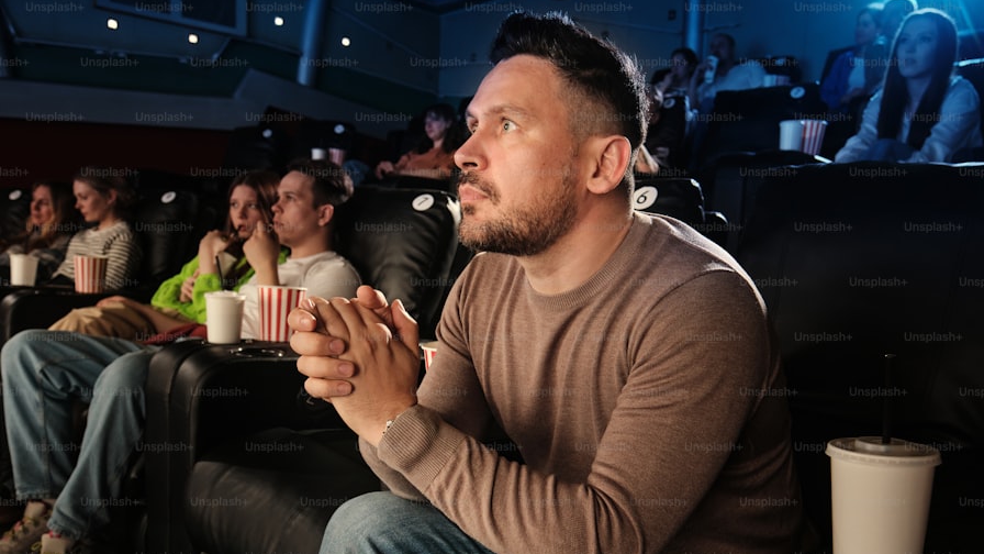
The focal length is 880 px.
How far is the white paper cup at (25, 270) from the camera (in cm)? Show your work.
Edge pixels: (23, 254), (23, 286)
Physical size ≈ 10.7 cm
Size in pixels = 286 - 254 = 32 px
Depth = focal length · physical size / size in pixels = 880 · 10.7 / 32 = 294.2 cm
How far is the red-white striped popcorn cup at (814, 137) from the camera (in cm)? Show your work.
Edge pixels: (813, 119), (813, 156)
Physical size ≈ 12.5 cm
Size in pixels = 156 - 119 = 37 px
Depth = focal length · physical size / size in pixels = 880 · 12.5 / 37 = 297.3 cm
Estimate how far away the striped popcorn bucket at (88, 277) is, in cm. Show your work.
Edge pixels: (90, 255), (90, 294)
Physical size ≈ 11.9 cm
Size in pixels = 294 - 255 = 39 px
Depth = focal length · physical size / size in pixels = 880 · 11.9 / 39 = 268.5 cm
